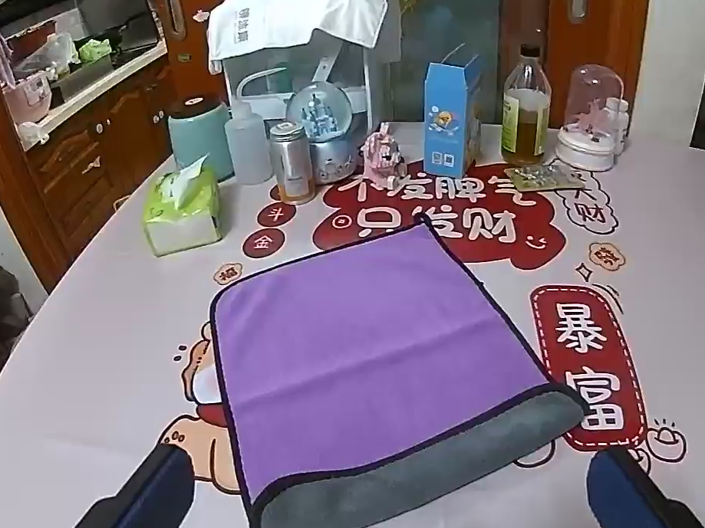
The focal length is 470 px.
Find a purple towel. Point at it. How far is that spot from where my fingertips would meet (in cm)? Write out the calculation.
Where the fingertips would meet: at (384, 438), depth ~ 13.1 cm
Purple towel: at (373, 349), depth ~ 46.0 cm
Forward = object depth - fingertip depth = 46.0 - 13.1 = 32.9 cm
Right of the fingertips ~ -1.1 cm
Down from the fingertips ~ -0.2 cm
Total distance = sqrt(forward**2 + right**2 + down**2) = sqrt(32.9**2 + (-1.1)**2 + (-0.2)**2) = 32.9 cm
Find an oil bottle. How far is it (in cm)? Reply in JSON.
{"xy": [525, 107], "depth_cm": 65.1}
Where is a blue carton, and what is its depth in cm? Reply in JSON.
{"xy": [452, 115], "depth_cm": 62.9}
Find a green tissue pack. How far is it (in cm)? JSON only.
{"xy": [182, 211], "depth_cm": 57.3}
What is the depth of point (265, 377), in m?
0.44
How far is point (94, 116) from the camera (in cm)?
143.3
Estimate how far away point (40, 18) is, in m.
1.45
